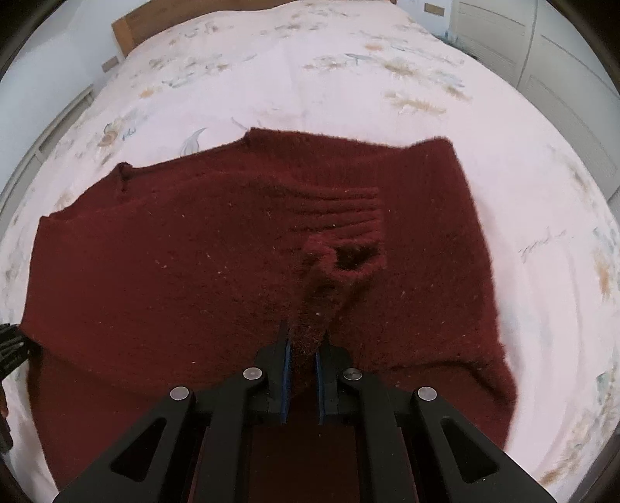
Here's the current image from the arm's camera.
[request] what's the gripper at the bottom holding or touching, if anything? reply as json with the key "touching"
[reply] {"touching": "dark red fabric"}
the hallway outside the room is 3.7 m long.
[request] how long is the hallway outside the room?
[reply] the hallway is 3.7 m long.
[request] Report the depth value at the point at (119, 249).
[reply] Its depth is about 0.146 m.
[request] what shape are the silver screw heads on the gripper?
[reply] small and round
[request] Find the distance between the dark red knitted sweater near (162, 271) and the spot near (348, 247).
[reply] I'd say 0.116 m.
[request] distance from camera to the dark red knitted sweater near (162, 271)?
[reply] Its depth is about 0.134 m.
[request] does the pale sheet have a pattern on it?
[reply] yes, it has a faded floral-looking pattern.
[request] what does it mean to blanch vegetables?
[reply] boil briefly, then chill in ice water
